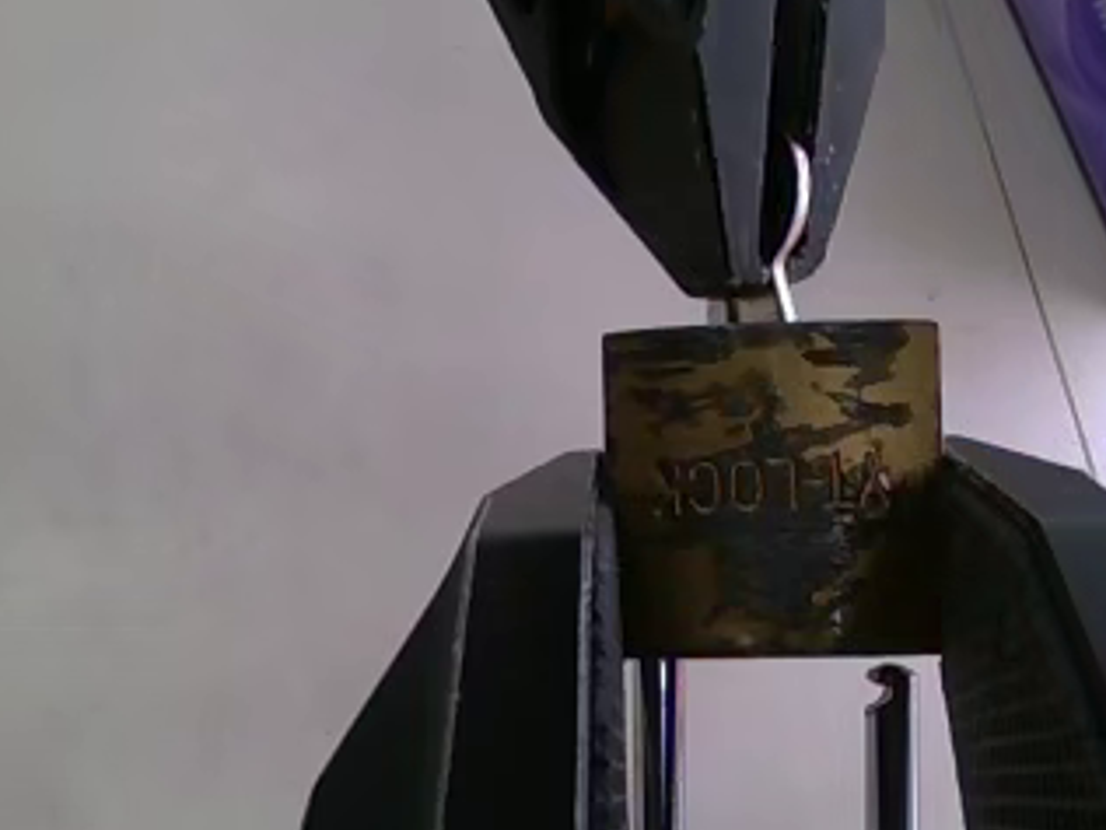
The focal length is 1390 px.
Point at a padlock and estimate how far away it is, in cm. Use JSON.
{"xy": [771, 446], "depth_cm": 9.3}
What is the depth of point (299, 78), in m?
0.191
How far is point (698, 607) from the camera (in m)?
0.092
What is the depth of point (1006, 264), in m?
0.276
